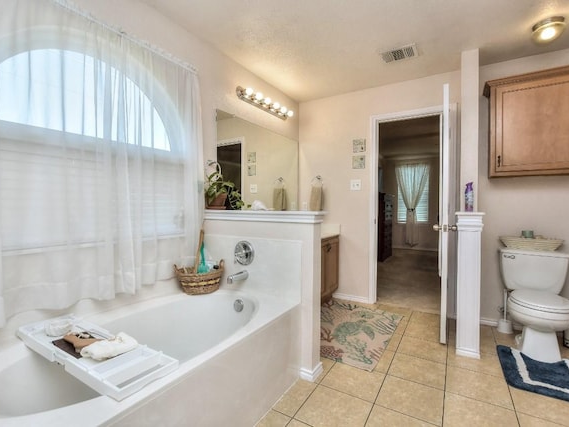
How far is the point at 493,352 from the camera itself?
6.90 ft

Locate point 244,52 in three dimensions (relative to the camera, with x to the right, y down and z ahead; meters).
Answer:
(-0.34, -1.36, 2.44)

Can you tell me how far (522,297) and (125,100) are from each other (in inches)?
113

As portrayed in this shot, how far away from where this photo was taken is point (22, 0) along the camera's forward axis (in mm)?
1266

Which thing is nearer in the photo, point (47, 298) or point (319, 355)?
point (47, 298)

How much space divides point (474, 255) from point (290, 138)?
2253 mm

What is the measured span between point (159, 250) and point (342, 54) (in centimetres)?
215

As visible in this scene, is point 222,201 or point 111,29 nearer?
point 111,29

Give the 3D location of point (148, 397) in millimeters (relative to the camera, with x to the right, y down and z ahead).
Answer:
(-434, 586, 914)

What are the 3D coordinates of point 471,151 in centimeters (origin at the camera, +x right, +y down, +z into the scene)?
(153, -51, 236)

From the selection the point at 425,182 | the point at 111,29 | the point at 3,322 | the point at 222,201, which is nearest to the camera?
the point at 3,322

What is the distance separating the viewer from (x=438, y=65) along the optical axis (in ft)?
8.65

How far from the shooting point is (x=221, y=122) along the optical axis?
2.42 meters

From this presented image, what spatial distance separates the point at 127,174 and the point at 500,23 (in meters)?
2.67

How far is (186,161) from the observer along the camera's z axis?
78.7 inches

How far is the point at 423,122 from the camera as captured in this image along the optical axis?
432 cm

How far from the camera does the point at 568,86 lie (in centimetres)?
212

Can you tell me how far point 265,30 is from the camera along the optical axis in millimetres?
2134

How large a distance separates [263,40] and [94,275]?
203cm

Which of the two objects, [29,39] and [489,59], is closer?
[29,39]

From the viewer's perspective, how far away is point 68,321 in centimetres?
129

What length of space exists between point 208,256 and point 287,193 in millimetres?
1463

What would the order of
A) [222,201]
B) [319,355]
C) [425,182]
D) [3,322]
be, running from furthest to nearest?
[425,182], [222,201], [319,355], [3,322]
